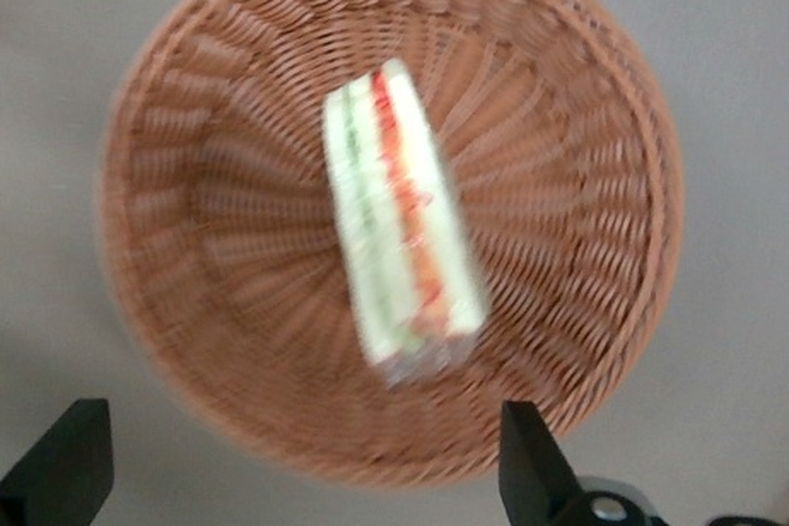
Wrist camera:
How far does the sandwich at (398, 224) sit from the round reddish-brown basket at (202, 292), in centimeters? Answer: 15.4 centimetres
how wide the sandwich at (398, 224) is, in centimeters? Answer: 5.3 centimetres
